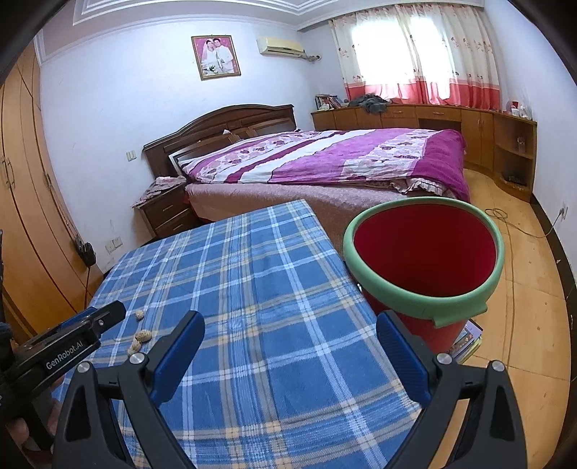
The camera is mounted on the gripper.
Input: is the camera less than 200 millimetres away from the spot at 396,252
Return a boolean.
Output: False
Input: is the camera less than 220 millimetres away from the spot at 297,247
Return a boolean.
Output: False
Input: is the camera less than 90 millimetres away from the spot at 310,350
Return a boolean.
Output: False
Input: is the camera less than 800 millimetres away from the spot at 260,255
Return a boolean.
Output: True
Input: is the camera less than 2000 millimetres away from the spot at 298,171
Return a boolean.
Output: True
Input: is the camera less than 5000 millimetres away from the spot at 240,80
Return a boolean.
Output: True
